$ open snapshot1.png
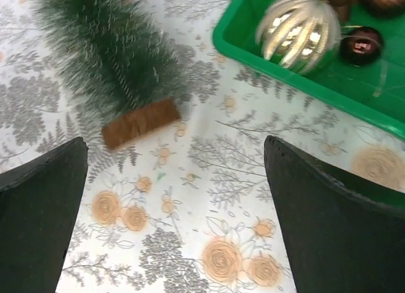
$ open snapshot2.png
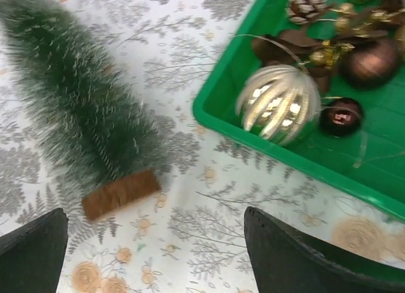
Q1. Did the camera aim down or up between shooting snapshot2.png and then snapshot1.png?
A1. down

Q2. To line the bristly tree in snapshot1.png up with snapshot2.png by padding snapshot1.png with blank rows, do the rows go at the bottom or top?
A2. top

